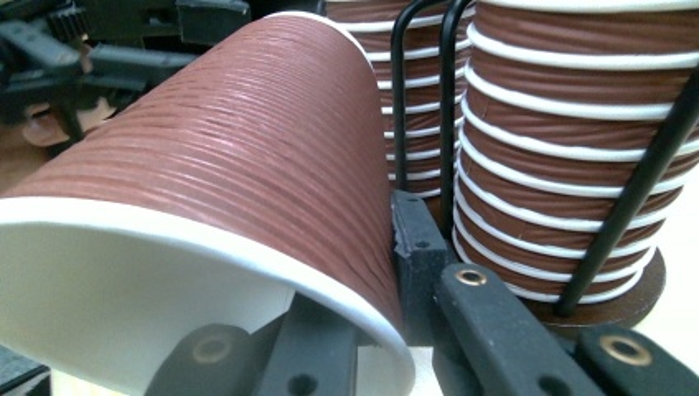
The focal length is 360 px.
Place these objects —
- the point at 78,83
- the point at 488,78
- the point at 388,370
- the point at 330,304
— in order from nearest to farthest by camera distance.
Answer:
1. the point at 330,304
2. the point at 388,370
3. the point at 488,78
4. the point at 78,83

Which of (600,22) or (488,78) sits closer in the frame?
(600,22)

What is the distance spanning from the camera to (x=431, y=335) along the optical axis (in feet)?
0.247

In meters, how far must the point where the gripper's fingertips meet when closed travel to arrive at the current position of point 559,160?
0.065

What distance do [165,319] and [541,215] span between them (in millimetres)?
137

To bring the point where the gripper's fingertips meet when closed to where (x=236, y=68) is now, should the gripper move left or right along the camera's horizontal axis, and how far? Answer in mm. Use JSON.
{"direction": "left", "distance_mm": 36}

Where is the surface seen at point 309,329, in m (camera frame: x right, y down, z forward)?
(-0.007, 0.022, 0.059)

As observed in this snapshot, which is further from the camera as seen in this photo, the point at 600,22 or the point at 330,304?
the point at 600,22

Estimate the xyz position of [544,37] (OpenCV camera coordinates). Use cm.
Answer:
(5.8, -4.7, 10.5)

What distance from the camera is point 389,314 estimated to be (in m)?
0.068

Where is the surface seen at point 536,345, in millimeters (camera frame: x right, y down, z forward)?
(28, 22, 53)

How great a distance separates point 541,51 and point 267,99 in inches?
3.27

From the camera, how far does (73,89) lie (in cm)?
16.1

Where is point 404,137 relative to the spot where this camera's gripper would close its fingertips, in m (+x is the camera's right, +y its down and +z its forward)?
(0.022, -0.039, 0.084)

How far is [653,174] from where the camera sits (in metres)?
0.105

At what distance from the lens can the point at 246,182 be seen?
6.0cm

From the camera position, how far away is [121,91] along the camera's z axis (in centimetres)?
18.5

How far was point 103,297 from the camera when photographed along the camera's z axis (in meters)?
0.099

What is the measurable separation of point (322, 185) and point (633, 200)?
10.4 centimetres

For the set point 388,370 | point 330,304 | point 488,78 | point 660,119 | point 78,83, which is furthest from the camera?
point 78,83

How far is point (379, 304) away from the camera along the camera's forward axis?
0.066 m

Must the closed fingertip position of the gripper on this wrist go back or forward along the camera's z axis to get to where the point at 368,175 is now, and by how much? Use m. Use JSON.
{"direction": "back", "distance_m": 0.025}

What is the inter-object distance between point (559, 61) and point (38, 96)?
207mm

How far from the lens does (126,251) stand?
10.6cm

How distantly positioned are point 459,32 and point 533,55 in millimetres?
50

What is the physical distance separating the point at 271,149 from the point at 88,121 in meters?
0.170

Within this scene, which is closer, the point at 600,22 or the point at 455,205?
the point at 600,22
